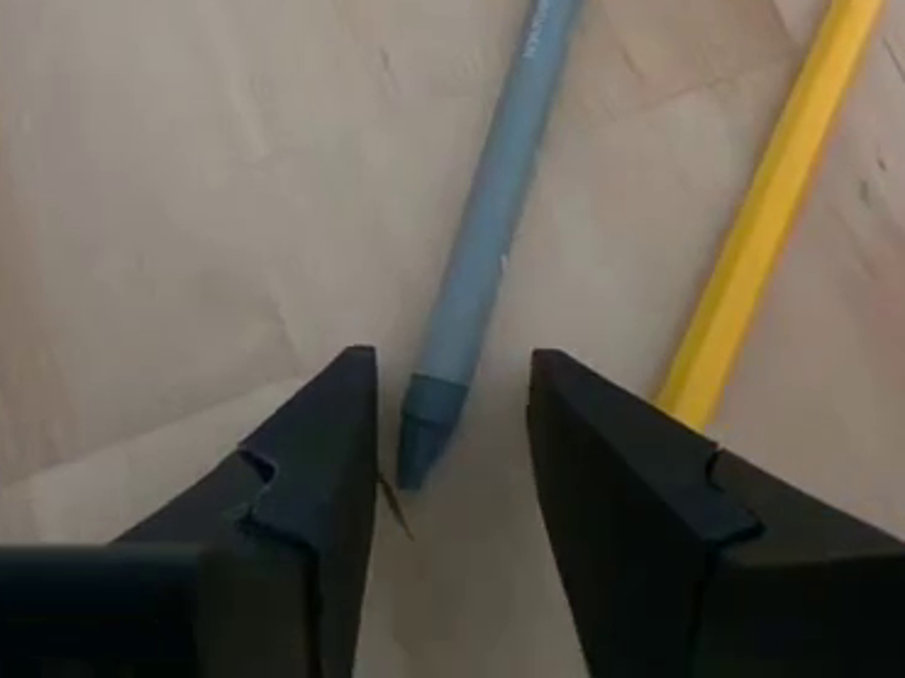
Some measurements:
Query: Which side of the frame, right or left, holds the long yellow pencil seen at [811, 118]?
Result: right
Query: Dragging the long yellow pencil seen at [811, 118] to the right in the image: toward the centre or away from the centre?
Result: away from the centre
